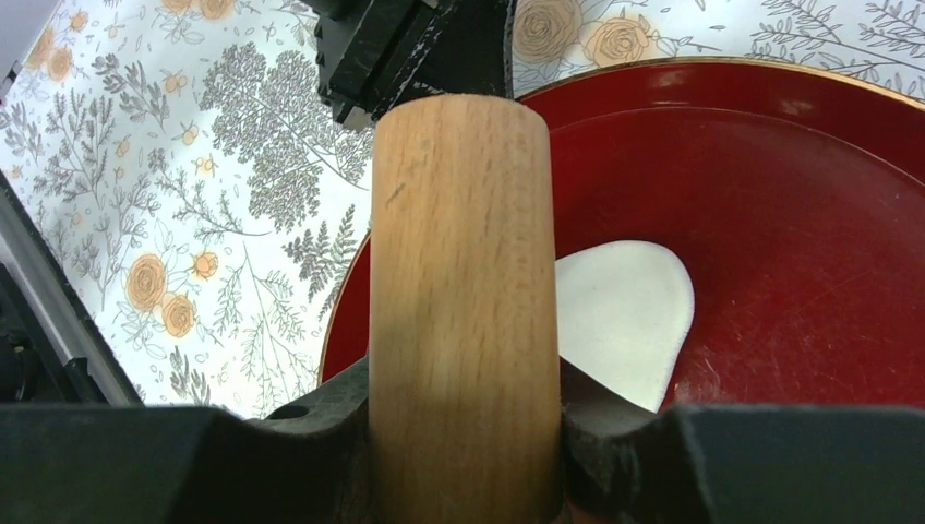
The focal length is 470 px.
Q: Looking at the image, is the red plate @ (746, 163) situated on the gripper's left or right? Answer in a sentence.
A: The red plate @ (746, 163) is positioned to the gripper's right.
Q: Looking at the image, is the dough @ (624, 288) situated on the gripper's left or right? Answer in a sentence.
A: The dough @ (624, 288) is positioned to the gripper's right.
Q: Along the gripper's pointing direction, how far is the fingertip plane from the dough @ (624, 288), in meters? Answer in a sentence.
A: Projected onto the approach axis, the distance from the fingertips to the dough @ (624, 288) comes to 0.041 m.
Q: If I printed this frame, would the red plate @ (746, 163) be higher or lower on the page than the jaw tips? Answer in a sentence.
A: The red plate @ (746, 163) is higher in the frame.
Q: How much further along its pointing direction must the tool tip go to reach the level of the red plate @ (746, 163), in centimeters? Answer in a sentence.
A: The red plate @ (746, 163) lies ahead of the gripper tips, along the gripper axis, by 7.9 cm.
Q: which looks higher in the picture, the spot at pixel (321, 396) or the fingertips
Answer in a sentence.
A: In the picture, the fingertips appear higher than the spot at pixel (321, 396).
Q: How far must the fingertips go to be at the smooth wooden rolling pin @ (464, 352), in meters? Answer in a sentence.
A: The gap between the jaw tips and the smooth wooden rolling pin @ (464, 352) is about 0.071 m.
